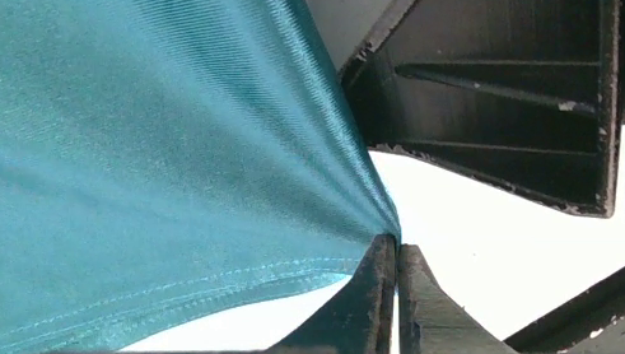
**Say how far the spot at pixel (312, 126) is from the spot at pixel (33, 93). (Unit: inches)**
2.7

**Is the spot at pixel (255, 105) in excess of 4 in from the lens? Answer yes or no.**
Yes.

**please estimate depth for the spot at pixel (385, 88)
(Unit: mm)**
133

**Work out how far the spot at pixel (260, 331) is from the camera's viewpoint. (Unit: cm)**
20.7

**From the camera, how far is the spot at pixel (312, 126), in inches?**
6.1

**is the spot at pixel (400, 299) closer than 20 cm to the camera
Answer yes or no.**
Yes.

